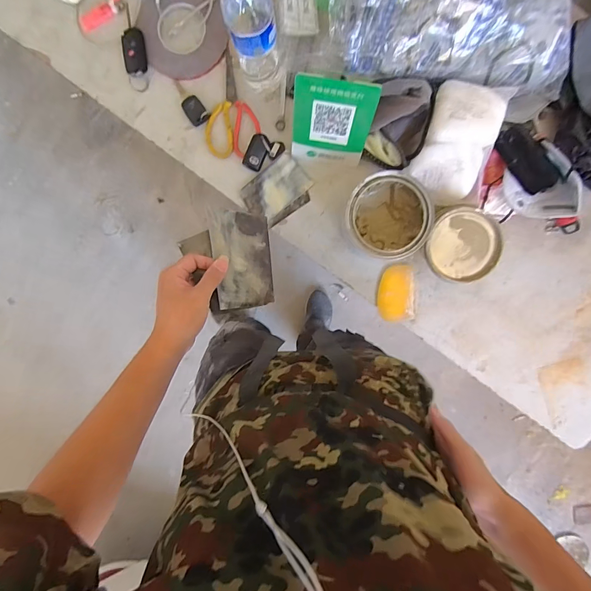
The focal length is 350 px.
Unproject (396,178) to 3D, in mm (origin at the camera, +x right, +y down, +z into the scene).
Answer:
(154, -178, 529)

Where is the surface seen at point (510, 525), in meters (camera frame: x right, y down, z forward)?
(0.232, 0.248, 0.375)

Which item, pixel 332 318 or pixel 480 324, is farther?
pixel 332 318

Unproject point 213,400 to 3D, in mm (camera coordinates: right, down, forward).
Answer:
(-124, 160, 529)

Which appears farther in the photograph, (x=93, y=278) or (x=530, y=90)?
(x=93, y=278)

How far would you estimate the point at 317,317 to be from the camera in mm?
1280

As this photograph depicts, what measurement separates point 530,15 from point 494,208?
25.3cm

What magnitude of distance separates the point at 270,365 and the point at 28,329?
4.041ft

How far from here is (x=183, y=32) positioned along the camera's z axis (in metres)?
0.57

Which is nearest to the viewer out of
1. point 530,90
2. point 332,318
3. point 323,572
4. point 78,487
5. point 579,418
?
point 323,572

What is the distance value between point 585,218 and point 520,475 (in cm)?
118.7

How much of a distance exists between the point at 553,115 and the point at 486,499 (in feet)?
1.93

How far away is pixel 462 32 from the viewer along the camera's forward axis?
18.31 inches

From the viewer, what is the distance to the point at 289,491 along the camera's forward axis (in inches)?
10.47

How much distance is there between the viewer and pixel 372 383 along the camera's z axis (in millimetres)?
496

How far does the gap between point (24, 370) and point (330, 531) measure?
59.53 inches

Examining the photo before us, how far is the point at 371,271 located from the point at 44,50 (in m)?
0.67

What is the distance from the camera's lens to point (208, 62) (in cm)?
58.9

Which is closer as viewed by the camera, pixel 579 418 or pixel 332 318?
pixel 579 418

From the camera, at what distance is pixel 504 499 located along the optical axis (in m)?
0.39

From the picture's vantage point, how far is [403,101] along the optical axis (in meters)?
0.53

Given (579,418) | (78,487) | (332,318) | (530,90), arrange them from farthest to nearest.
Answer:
(332,318) → (579,418) → (530,90) → (78,487)

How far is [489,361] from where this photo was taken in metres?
0.62
